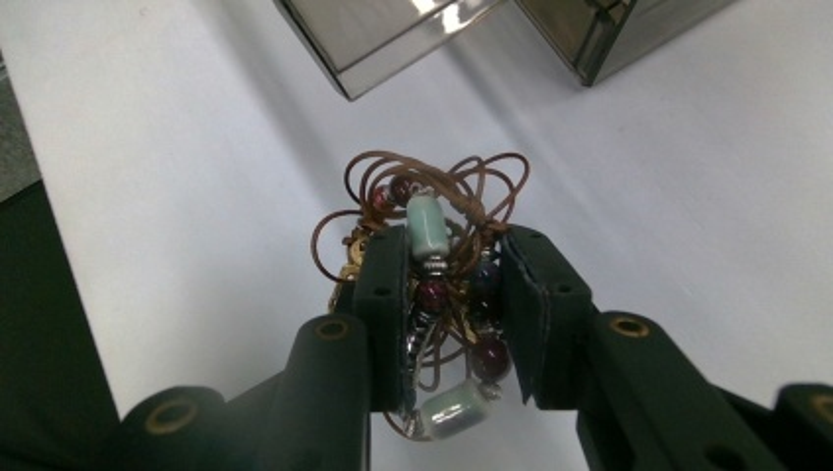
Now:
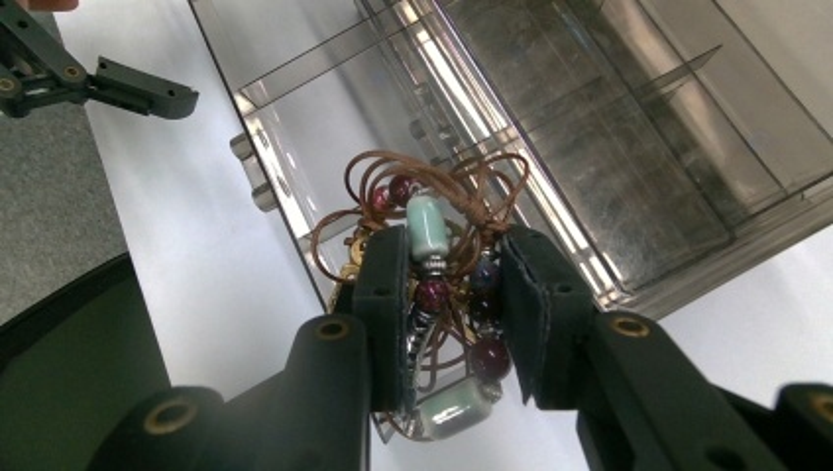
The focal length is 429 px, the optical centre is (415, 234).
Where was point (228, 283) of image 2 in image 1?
[136, 84]
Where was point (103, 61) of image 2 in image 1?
moved
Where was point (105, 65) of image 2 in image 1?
moved
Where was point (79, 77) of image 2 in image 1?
moved
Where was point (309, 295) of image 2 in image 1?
[245, 84]
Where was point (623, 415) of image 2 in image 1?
on the gripper
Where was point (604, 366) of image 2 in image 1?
on the gripper
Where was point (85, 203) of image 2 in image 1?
hidden
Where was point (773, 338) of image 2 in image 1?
out of view
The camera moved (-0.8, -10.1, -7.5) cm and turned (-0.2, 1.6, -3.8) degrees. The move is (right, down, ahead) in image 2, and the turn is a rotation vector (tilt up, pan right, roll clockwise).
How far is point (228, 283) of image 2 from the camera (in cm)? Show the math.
Match in image 1: (136, 84)
Lens distortion: small
With the camera's turn undone = (136, 84) rotated by (0.2, -1.6, 3.8) degrees = (129, 61)
Shift in y = 61 - 283 = -222 px
Pixels from centre = 61 - 234 = -173 px
Depth = (focal length * move down - pixels from centre * move ahead) / shift = (429 * (-10.1) - (-173) * (-7.5)) / (-222) = (-4332.9 - 1297.5) / (-222) = -5630.4 / (-222) = 25.4 cm
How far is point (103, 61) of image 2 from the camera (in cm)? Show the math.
Match in image 1: it moved, so can't triangulate
Depth by eye: about 18.5 cm
